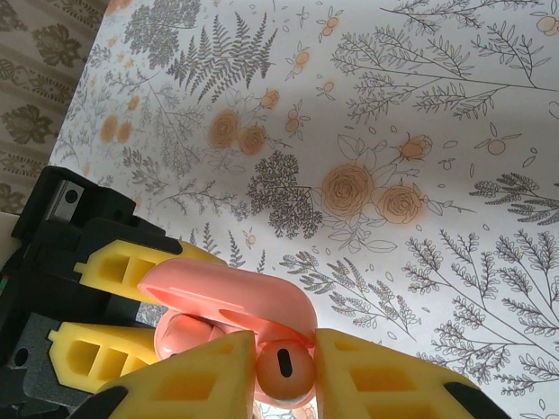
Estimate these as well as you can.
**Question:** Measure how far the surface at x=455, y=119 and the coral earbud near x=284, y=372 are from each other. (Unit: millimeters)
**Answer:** 205 mm

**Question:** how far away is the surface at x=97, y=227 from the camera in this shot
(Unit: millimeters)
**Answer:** 135 mm

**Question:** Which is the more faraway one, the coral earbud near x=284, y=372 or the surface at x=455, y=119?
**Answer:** the surface at x=455, y=119

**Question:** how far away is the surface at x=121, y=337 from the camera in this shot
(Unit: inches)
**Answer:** 4.9 in

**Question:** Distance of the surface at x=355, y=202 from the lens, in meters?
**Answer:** 0.253 m

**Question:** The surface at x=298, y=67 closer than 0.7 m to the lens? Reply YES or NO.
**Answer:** YES

